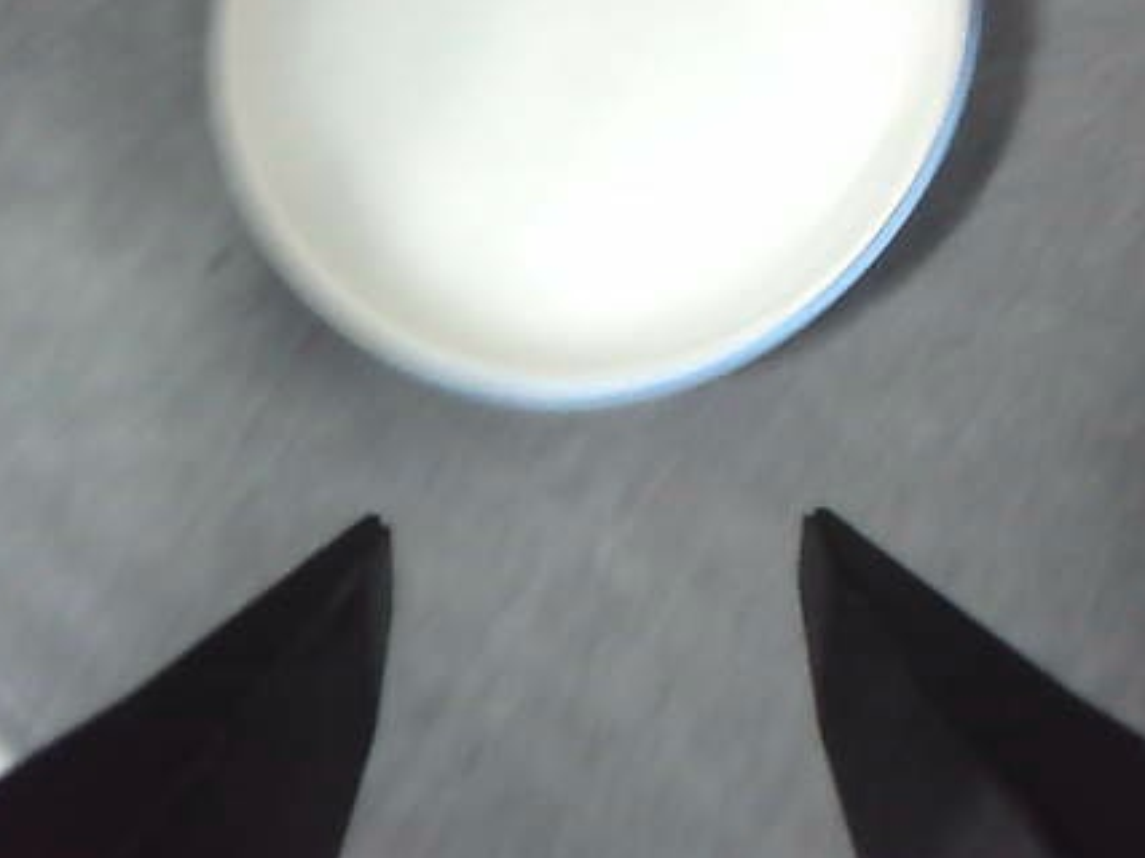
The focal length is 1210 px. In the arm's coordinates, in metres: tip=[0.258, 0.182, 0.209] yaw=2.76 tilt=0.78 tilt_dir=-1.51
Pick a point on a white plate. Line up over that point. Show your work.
White plate: at (596, 38)
Where the gripper would land: (891, 619)
Gap right in the image: about -0.068 m
Gap up in the image: about 0.157 m
Image right, in the arm's axes = (cos(yaw), sin(yaw)) = (cos(2.76), sin(2.76)) = (-0.928, 0.372)
Image up, in the arm's axes = (-sin(yaw), cos(yaw)) = (-0.372, -0.928)
Move = gap right * image right + gap up * image up = -0.068 * (-0.928, 0.372) + 0.157 * (-0.372, -0.928) = (0.005, -0.171) m
Target = tip + move = (0.258, 0.182) + (0.005, -0.171) = (0.263, 0.011) m
Length of the move = sqrt(0.005^2 + (-0.171)^2) = 0.171 m
Already lined up (within 0.02 m)? 0.171 >= 0.02, so no
